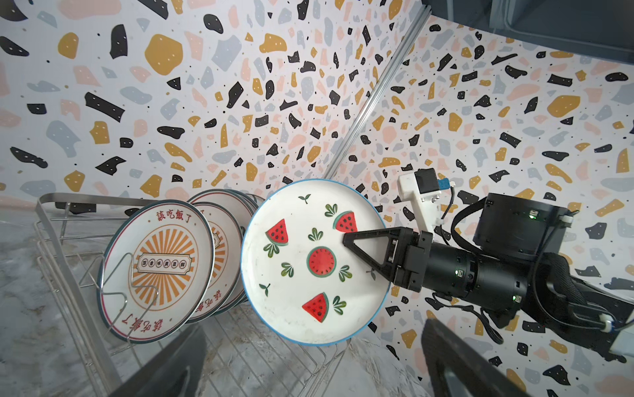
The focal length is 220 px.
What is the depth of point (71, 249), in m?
0.365
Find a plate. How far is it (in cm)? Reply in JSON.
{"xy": [315, 292], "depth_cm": 30.4}
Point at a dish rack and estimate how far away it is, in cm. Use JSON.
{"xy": [254, 364], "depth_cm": 38.2}
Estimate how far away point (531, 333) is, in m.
0.576
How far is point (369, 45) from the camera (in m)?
0.734
